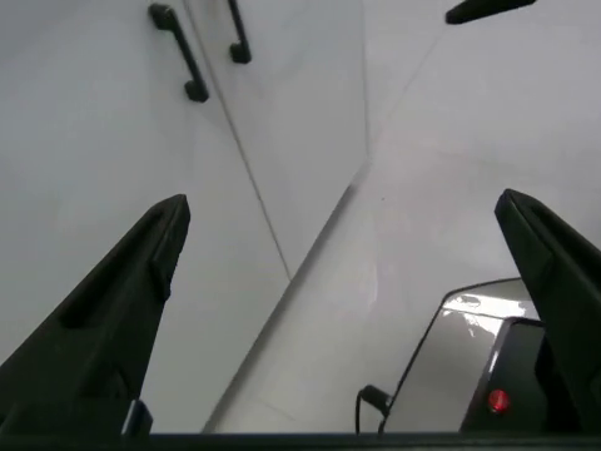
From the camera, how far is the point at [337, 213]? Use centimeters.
Estimated at 107.8 centimeters.
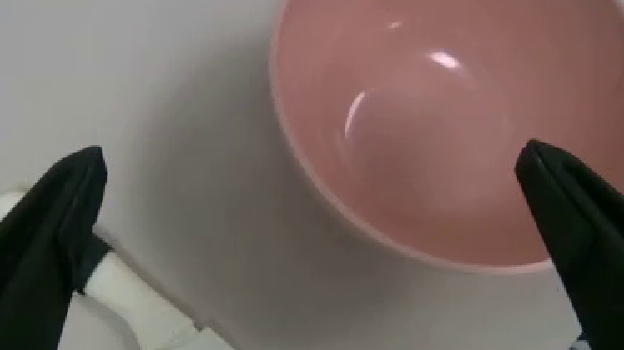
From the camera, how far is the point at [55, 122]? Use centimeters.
Estimated at 26.6 centimeters.
